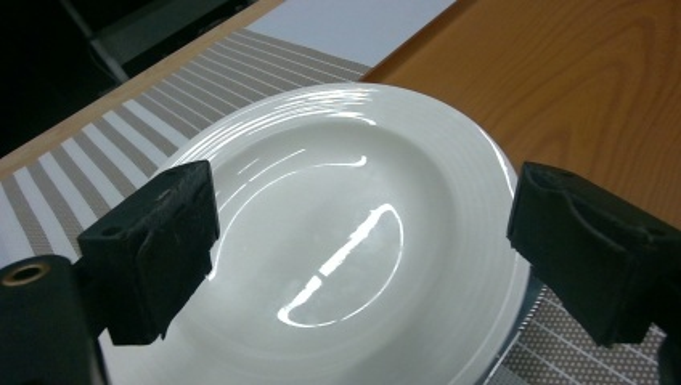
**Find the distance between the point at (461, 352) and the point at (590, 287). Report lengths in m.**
0.062

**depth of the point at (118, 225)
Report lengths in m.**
0.066

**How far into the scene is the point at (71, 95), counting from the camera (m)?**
1.388

